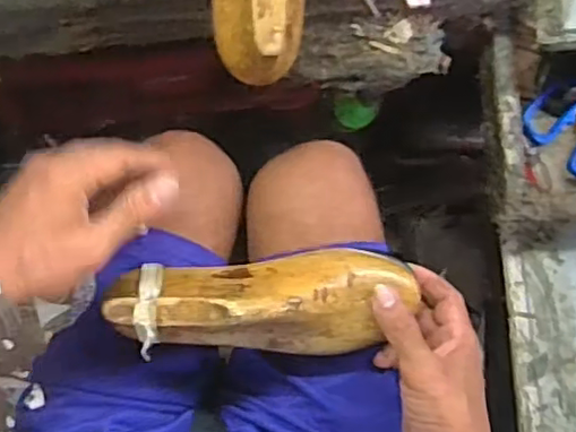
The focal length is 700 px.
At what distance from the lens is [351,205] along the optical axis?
580mm

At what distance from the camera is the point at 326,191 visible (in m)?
0.588

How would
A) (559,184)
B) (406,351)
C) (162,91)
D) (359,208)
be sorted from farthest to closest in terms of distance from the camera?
(162,91)
(559,184)
(359,208)
(406,351)

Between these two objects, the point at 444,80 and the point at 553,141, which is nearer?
the point at 553,141

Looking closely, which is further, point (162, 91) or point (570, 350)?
point (162, 91)

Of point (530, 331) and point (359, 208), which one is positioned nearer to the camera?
point (359, 208)

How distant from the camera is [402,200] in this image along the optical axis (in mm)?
1028

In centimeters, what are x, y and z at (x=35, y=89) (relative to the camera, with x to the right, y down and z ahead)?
(-38.4, -19.1, 106.0)

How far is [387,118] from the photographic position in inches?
39.75

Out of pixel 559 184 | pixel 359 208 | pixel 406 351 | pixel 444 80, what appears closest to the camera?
pixel 406 351

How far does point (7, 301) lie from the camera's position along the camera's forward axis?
1.385 ft

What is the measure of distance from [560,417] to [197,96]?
0.688 metres

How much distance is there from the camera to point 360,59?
60.6 cm

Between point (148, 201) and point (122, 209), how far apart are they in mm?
17

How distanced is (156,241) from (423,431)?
256mm

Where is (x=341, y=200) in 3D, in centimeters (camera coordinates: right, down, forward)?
(4.3, -1.2, 58.0)

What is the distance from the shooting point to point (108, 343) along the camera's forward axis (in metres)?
0.553

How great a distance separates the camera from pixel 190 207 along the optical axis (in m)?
0.575

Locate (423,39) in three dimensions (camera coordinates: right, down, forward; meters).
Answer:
(0.111, -0.145, 0.607)

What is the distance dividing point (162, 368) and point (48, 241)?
0.165 m

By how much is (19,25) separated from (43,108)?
557 mm

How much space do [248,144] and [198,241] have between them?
1.808 ft

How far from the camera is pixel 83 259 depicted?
43.4 cm
